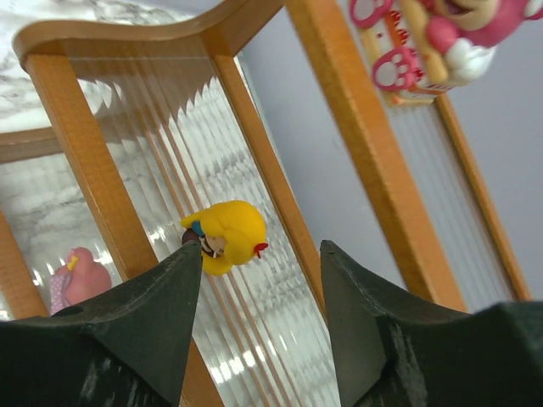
So how far away from us is the small yellow-haired figurine in this picture?
[a] 10.5 inches
[b] 3.2 inches
[c] 5.8 inches
[d] 1.8 inches
c
Could you work out how far sideways the hand needs to shift to line up with the small yellow-haired figurine?
0.5 inches left
How much further along its pointing direction must the tool tip go to reach the level of the pink toy at (83, 279)?
[a] 4.7 inches
[b] 1.2 inches
[c] 2.4 inches
b
How far apart sideways are the gripper tips and the pink toy at (83, 279), and in what direction?
[a] 5.1 inches right
[b] 5.1 inches left
b
